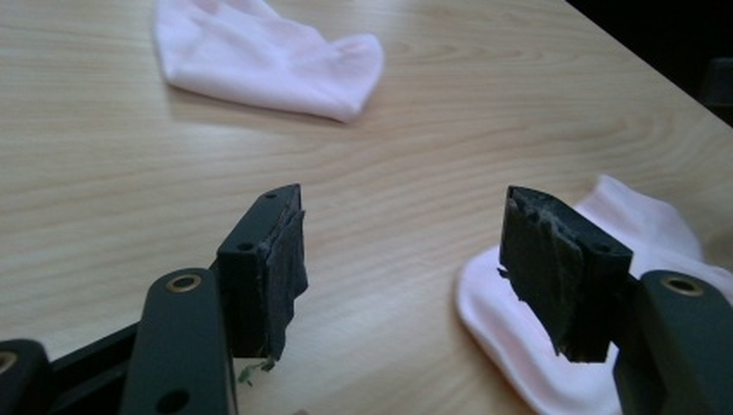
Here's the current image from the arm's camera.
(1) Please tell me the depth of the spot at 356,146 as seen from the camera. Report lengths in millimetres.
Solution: 188mm
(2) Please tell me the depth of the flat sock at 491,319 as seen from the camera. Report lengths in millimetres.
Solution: 145mm
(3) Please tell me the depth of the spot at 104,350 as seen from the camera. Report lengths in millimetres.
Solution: 60mm
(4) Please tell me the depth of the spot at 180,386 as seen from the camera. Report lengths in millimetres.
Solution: 46mm
